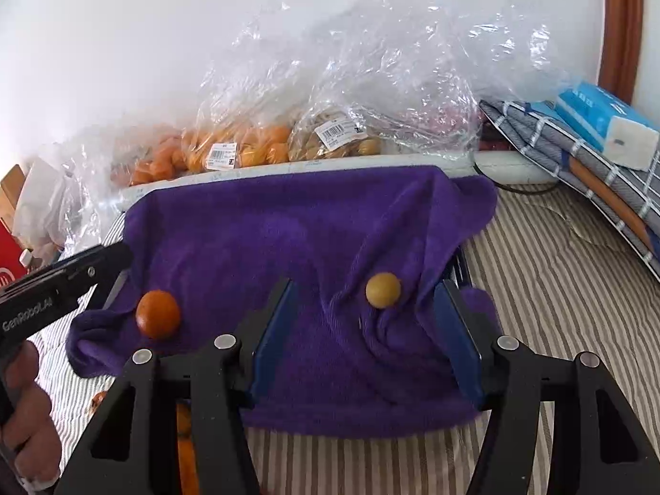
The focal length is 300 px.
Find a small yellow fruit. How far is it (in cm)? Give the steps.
Location: (383, 289)
Opposite edges: (383, 272), (383, 309)
Apparent size = 309 - 272 = 37 px
Real size ~ 2.5 cm
Distance from the camera = focal length * real size / apparent size = 300 * 2.5 / 37 = 20.3 cm
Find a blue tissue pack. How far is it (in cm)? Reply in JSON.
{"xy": [607, 123], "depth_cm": 22.5}
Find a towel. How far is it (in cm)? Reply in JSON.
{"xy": [272, 237], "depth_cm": 25.8}
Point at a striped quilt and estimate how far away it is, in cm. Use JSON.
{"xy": [574, 267], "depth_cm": 20.3}
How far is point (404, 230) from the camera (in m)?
0.237
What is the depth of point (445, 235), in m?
0.208
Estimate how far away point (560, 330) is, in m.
0.167
